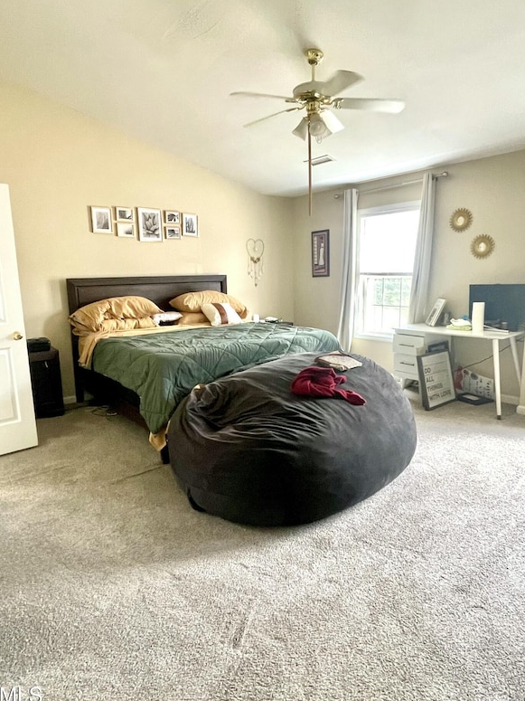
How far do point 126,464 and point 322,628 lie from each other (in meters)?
1.90

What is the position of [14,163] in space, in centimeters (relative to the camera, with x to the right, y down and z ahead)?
(-232, -175, 394)

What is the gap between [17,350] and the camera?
10.5 ft

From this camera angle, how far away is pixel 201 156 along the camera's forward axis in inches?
192

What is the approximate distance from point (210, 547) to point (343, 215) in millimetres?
4602

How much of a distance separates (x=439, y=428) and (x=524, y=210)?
2259 mm

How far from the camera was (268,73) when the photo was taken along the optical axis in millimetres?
3086

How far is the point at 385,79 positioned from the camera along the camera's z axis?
2962 millimetres

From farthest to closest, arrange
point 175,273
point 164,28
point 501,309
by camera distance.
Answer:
point 175,273 > point 501,309 > point 164,28

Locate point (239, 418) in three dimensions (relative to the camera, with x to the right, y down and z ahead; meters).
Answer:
(-0.14, 0.41, 2.53)

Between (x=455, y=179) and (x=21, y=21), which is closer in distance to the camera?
(x=21, y=21)

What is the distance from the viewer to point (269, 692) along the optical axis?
1.36 meters

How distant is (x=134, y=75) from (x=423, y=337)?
3527 millimetres

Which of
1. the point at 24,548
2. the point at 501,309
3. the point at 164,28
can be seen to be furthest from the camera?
the point at 501,309

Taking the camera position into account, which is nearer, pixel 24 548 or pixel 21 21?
pixel 24 548

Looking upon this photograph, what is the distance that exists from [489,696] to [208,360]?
7.90ft

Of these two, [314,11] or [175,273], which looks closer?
[314,11]

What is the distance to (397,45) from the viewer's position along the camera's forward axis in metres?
2.59

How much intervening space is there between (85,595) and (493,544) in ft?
6.33

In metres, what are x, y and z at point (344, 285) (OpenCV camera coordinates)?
(1.10, -0.87, 5.53)

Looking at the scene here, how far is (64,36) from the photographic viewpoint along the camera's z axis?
3045mm

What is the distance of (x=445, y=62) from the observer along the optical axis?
2689 millimetres

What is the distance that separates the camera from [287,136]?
4.09 metres
